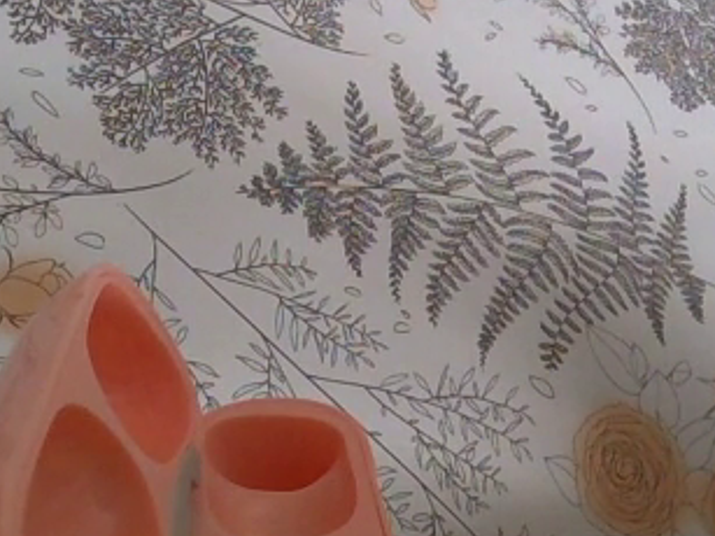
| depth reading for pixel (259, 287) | 9.4 inches |
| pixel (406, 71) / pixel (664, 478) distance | 5.7 inches |
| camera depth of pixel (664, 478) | 10.8 inches |
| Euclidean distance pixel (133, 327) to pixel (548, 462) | 7.5 inches |
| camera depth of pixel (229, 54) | 10.4 inches |
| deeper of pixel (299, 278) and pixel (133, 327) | pixel (299, 278) |
